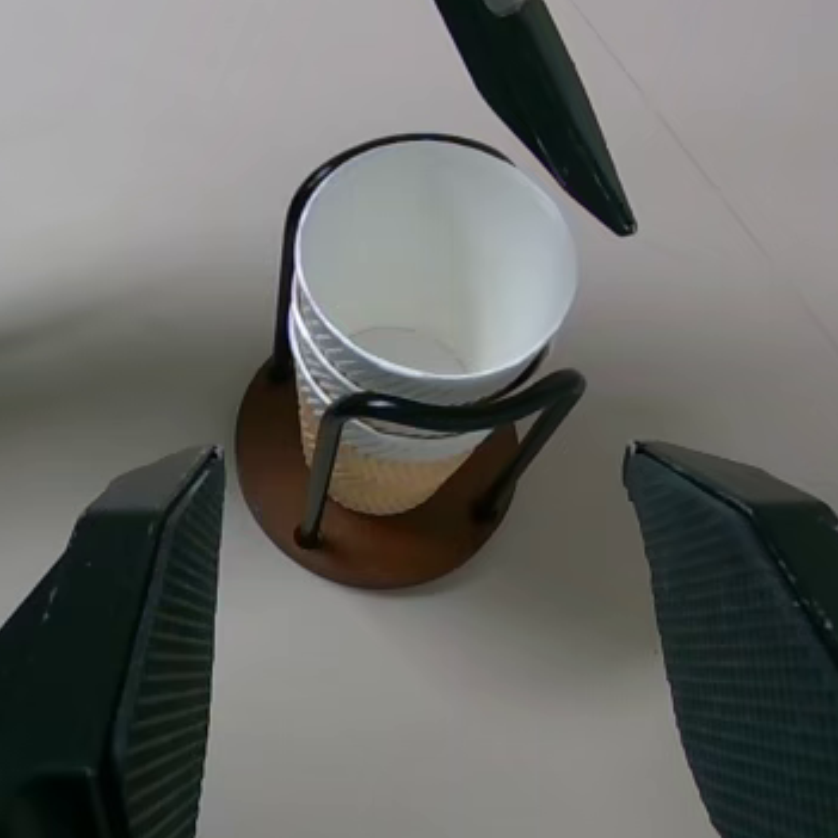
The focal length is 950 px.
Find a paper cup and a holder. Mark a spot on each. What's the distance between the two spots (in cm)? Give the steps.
Paper cup: pixel (438, 259), depth ≈ 26.7 cm
Holder: pixel (426, 543), depth ≈ 31.8 cm
Difference across the image ≈ 8.9 cm
Depth difference = 31.8 - 26.7 = 5.1 cm
Distance = √(difference across the image² + depth difference²) = √(8.9² + 5.1²) = 10.3 cm
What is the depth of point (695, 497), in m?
0.088
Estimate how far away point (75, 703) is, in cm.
6.2
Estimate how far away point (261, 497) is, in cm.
32.6
